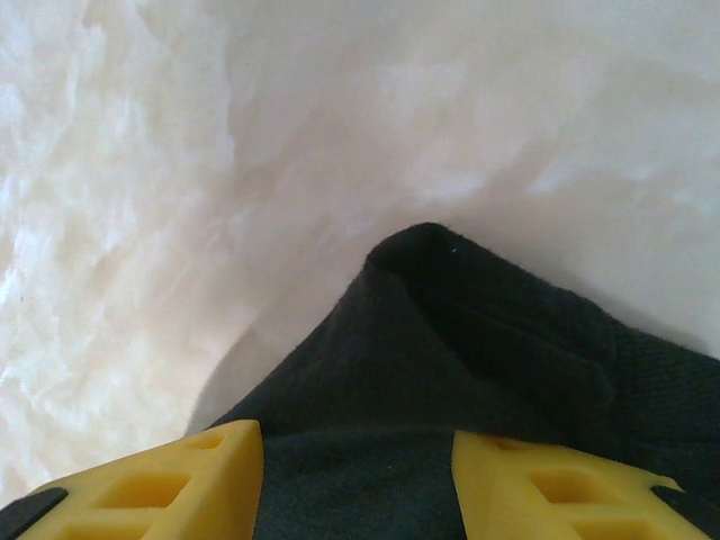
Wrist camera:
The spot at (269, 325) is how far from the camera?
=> 11.1cm
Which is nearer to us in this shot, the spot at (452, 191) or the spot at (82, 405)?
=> The spot at (452, 191)
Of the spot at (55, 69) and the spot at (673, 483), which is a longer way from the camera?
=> The spot at (55, 69)
